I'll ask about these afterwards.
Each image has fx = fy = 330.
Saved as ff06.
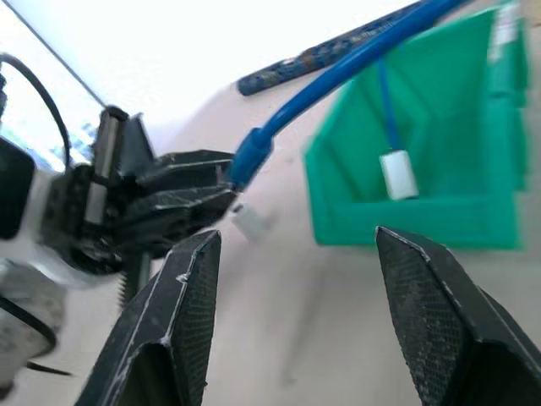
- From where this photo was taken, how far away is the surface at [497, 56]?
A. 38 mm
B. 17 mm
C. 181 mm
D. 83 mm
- C
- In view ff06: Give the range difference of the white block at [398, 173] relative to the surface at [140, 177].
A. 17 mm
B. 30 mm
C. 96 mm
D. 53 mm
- D
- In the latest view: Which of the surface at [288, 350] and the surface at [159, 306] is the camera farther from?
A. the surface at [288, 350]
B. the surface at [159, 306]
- A
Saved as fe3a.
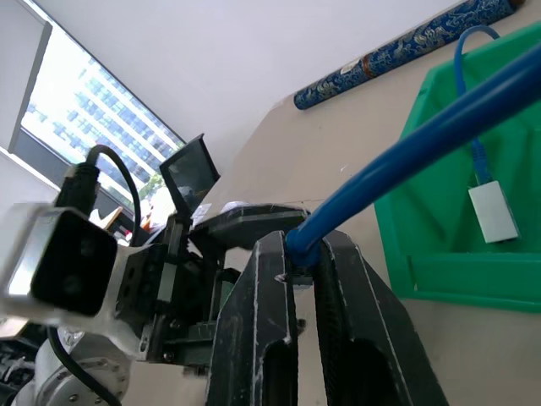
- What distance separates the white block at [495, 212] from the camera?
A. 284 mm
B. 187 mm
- B
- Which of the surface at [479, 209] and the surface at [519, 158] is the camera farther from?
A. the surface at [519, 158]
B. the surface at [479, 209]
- A
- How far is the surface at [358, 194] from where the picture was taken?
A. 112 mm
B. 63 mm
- B
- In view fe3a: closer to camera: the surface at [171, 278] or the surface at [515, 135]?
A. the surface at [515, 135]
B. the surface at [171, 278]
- B
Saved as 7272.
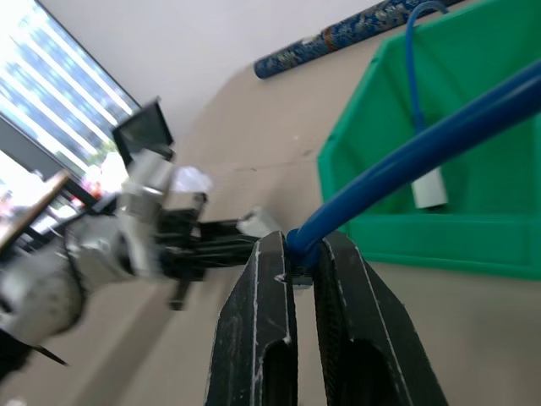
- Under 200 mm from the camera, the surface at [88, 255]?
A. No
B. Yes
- A
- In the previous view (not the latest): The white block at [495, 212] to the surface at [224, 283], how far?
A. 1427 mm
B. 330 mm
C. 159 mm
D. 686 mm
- C
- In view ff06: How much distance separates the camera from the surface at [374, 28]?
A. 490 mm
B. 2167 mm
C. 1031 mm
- A
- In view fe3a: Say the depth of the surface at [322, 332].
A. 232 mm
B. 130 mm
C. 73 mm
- C
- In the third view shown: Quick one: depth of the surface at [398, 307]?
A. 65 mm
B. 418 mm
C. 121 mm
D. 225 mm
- A
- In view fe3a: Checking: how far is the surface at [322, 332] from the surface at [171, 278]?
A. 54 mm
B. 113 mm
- B
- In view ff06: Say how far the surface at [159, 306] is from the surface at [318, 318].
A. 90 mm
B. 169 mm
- B
